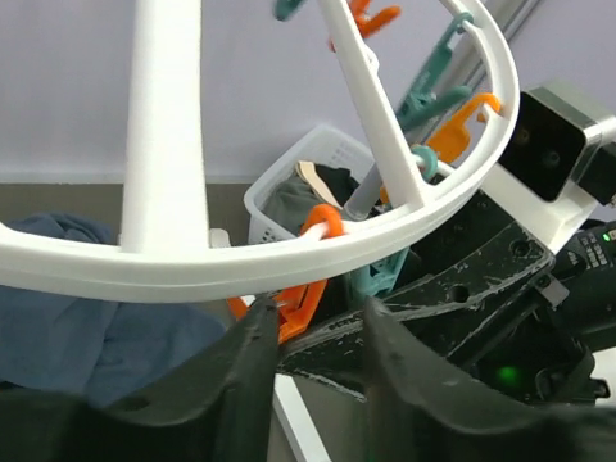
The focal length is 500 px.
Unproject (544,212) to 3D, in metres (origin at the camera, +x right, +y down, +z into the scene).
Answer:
(0.107, -0.008, 0.225)

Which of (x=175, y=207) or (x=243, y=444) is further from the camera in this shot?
(x=175, y=207)

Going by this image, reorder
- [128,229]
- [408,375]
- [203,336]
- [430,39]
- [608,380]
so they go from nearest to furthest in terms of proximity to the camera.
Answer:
[408,375]
[128,229]
[608,380]
[203,336]
[430,39]

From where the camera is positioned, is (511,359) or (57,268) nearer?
(57,268)

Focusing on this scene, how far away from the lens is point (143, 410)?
2.73 inches

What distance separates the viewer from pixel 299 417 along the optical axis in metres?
0.58

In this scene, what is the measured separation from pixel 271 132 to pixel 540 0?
534 mm

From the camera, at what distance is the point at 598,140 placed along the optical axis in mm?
210

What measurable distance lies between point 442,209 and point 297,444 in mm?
463

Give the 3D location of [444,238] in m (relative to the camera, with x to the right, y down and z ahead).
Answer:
(0.062, 0.003, 0.227)

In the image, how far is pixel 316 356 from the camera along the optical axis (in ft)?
0.62

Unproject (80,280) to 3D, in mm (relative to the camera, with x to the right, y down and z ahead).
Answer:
(-51, 11, 113)

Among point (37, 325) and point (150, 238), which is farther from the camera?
point (37, 325)

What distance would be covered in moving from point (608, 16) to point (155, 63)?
88.5 centimetres

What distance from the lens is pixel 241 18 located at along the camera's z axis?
2.238 ft

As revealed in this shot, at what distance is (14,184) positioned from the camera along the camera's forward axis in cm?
66.0

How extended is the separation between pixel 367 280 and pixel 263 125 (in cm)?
68.1

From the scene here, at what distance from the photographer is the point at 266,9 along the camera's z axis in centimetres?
68.8

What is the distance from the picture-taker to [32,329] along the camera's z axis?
1.505 feet

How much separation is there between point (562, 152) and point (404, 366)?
166 millimetres

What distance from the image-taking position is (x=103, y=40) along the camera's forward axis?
61.5 cm

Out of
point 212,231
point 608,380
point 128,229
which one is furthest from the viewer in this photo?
point 212,231

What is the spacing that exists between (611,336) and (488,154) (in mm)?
152
